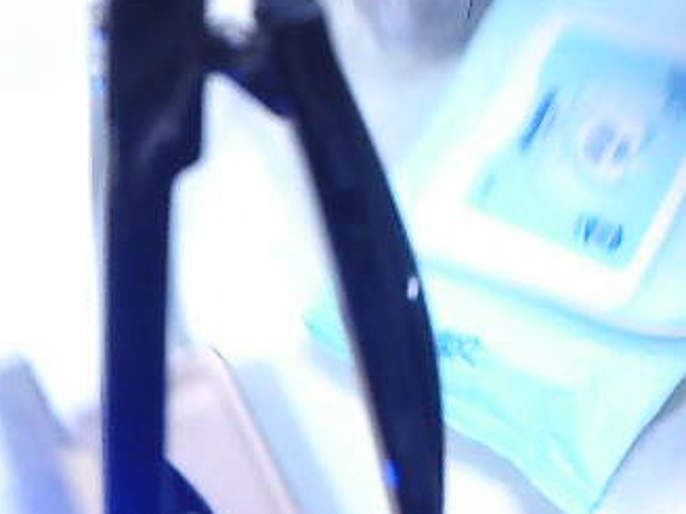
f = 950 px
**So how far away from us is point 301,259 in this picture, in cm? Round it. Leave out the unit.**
39

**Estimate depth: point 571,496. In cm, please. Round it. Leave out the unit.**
30

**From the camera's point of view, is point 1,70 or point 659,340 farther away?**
point 1,70

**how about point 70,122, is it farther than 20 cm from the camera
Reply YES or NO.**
YES

